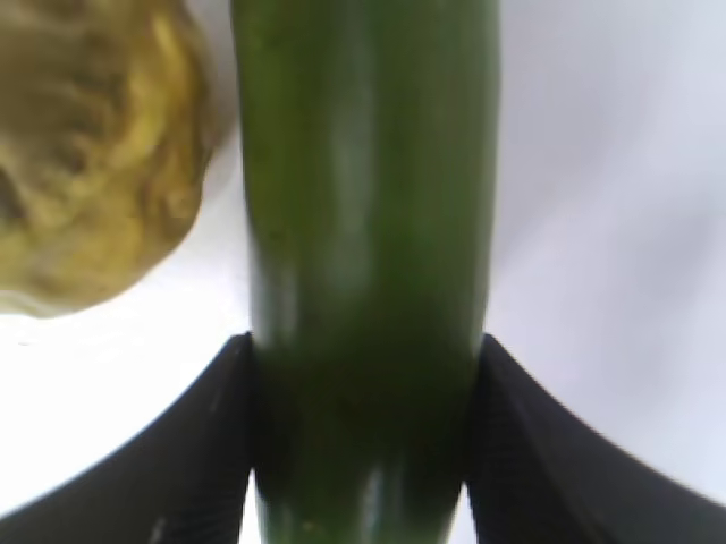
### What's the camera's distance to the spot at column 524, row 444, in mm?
83 mm

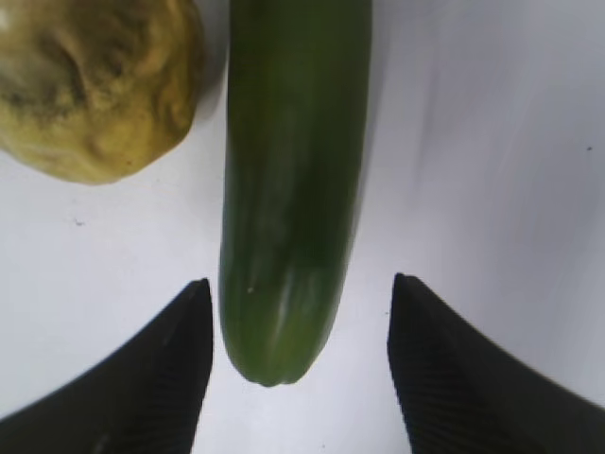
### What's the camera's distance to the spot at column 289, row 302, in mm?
146 mm

